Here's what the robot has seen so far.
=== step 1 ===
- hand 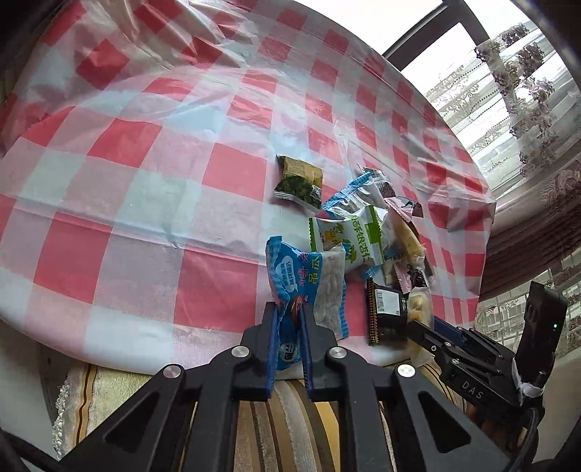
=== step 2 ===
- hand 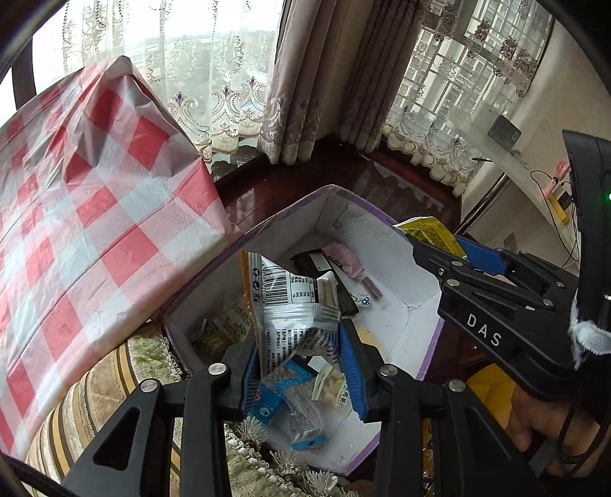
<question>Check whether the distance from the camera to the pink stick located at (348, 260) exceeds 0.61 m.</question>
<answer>Nope</answer>
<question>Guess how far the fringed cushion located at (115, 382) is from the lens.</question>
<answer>0.111 m</answer>
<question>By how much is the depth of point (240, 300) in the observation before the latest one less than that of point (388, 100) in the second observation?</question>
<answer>0.952 m</answer>
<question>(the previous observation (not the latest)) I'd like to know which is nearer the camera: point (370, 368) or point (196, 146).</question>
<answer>Point (370, 368)</answer>
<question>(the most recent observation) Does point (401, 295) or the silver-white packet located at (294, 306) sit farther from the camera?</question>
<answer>Point (401, 295)</answer>
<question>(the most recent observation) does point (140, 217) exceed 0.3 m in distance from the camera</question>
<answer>Nope</answer>
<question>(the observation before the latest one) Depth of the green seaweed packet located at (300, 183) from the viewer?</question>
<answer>0.200 m</answer>
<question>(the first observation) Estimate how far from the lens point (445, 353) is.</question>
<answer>0.135 m</answer>
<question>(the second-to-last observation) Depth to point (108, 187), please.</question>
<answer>0.126 m</answer>
